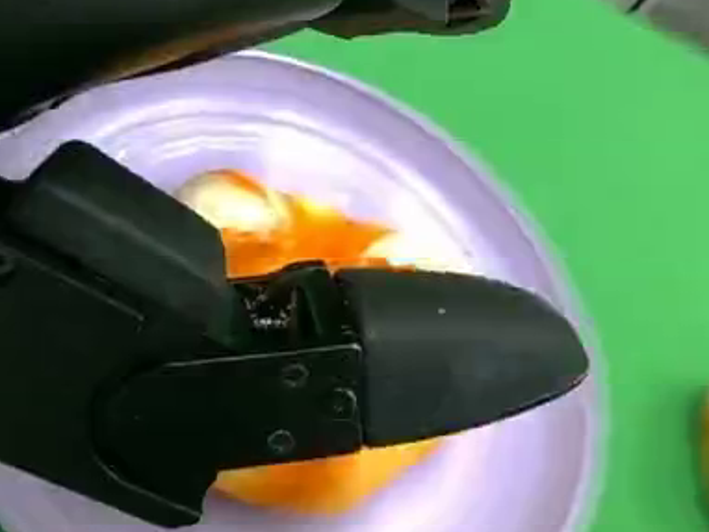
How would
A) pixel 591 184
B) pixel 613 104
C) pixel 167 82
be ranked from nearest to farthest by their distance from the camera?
pixel 167 82
pixel 591 184
pixel 613 104

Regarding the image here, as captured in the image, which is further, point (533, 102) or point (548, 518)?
point (533, 102)

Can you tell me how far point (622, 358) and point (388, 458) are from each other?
13.4 cm

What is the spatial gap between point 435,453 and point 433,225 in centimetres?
8.7

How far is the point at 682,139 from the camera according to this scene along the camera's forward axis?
415 mm

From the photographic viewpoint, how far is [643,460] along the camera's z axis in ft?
0.86

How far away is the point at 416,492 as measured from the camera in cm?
21.4

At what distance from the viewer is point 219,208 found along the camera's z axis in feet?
0.70

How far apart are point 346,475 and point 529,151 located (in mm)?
208

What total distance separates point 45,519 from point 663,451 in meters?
0.21

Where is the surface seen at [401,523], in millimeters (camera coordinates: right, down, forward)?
(13, 70, 206)

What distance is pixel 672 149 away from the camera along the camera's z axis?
403 mm

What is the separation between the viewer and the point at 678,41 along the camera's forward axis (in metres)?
0.50

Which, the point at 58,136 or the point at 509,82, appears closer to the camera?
the point at 58,136

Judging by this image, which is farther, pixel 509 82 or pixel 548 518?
pixel 509 82

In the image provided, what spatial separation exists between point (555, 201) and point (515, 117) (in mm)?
51

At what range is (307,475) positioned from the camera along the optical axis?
7.10 inches

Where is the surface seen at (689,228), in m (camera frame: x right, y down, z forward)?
(0.168, -0.019, 0.362)

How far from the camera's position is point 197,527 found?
18.3cm

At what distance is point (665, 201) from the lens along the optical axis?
36.8 centimetres

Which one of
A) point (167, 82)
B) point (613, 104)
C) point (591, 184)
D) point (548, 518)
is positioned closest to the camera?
point (548, 518)

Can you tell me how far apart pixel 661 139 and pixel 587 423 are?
0.783 feet

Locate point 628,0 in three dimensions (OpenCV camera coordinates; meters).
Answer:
(0.365, -0.355, 0.939)
